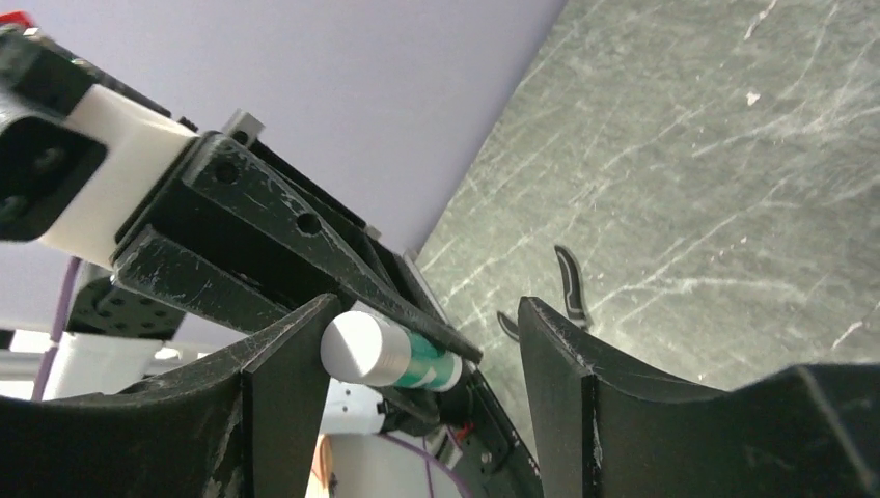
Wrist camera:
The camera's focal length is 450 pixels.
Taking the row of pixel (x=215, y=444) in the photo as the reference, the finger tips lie above it.
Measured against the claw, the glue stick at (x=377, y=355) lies left.
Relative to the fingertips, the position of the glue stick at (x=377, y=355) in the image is lower.
